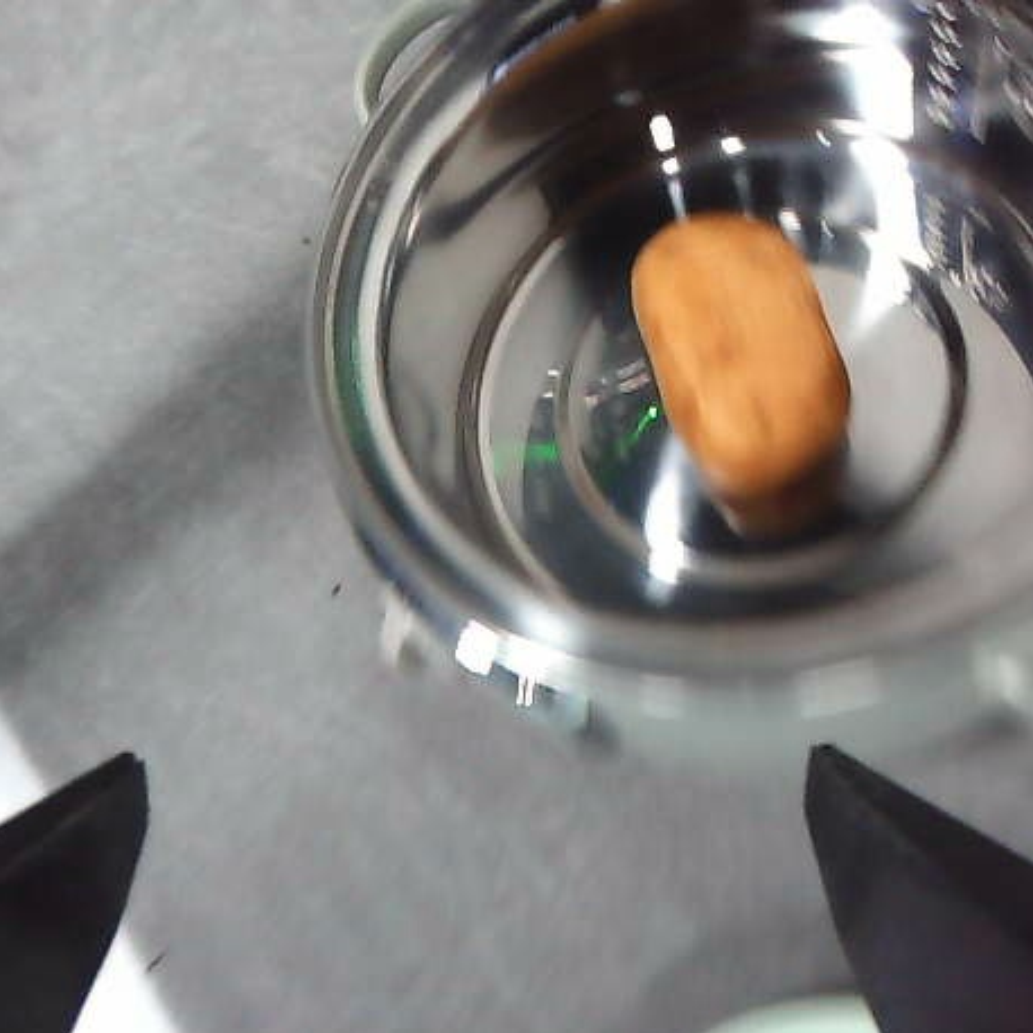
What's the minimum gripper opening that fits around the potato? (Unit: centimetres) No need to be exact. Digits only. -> 5
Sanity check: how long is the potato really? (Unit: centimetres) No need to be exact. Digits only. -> 11
